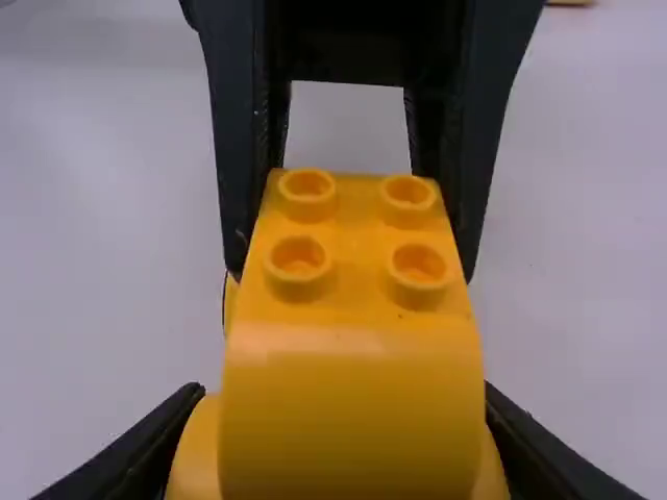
**Question:** Which object has the greater depth, the spot at pixel <141, 52> or the spot at pixel <448, 145>?
**Answer:** Farther: the spot at pixel <141, 52>

**Question:** Which object has the greater depth, the spot at pixel <535, 41> or the spot at pixel <562, 238>?
**Answer:** Farther: the spot at pixel <535, 41>

**Question:** Which object has the greater depth, the spot at pixel <373, 180> or the spot at pixel <161, 74>?
**Answer:** Farther: the spot at pixel <161, 74>

**Question:** what's the real distance the spot at pixel <562, 238> to the spot at pixel <141, 52>
A rough figure will do.
**Answer:** Close to 0.28 meters.

**Question:** camera to the spot at pixel <507, 289> distance pls
A rough figure will do.
**Answer:** 0.14 meters or so.

**Question:** If you stretched a string from the spot at pixel <161, 74> straight to the spot at pixel <373, 180>, how long would it be? A rough figure will do.
**Answer:** Just about 0.22 meters.

